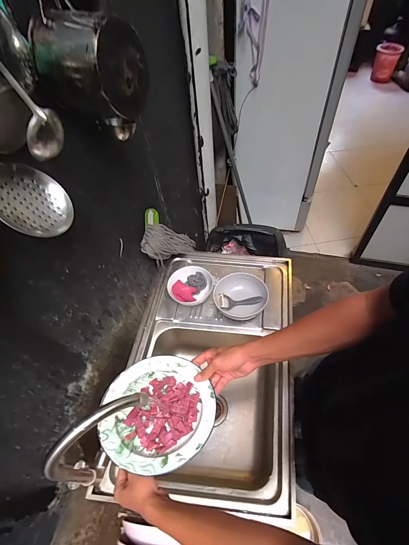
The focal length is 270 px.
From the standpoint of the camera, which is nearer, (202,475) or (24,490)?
(24,490)

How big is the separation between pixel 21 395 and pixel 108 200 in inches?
17.90

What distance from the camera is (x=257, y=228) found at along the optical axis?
4.713 ft

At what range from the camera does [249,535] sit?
0.966 feet

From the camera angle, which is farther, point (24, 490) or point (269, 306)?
point (269, 306)

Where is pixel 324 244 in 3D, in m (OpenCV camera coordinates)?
(0.956, -0.198, 2.050)

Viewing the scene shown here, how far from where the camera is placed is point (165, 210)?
108.2 cm

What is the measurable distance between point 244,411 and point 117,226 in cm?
68.9

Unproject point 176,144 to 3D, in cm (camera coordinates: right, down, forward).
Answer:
(-8.8, -45.4, 108.8)

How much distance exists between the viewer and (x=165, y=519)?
0.368 m

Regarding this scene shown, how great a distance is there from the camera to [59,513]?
0.584 meters

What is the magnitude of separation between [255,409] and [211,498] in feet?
1.077

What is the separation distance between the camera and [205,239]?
1.680m

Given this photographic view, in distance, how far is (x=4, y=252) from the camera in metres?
0.435

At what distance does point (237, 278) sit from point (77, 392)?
1.846 ft

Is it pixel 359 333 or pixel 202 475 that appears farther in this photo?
pixel 202 475

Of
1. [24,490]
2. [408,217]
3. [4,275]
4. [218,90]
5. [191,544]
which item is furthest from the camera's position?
[408,217]

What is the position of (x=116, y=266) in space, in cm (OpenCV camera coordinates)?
(-22.8, -0.3, 76.7)

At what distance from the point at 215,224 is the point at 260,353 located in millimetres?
1241

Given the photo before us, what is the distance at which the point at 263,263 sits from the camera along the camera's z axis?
986mm

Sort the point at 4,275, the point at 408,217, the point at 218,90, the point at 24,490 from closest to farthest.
the point at 4,275
the point at 24,490
the point at 218,90
the point at 408,217

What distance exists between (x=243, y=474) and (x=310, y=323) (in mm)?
567

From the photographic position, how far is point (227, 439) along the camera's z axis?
0.784 meters
